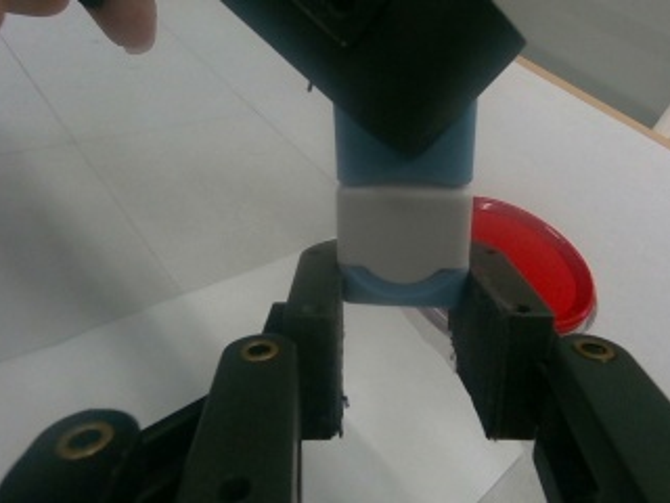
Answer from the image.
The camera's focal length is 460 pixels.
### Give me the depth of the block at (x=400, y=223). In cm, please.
~8.7 centimeters.

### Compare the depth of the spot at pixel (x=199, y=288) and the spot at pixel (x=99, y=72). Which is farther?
The spot at pixel (x=99, y=72).

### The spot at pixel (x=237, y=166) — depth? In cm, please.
~21.2 centimeters.

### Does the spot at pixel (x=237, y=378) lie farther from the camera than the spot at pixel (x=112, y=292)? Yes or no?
No.

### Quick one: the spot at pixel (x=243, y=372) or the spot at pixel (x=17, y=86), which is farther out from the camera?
The spot at pixel (x=17, y=86).

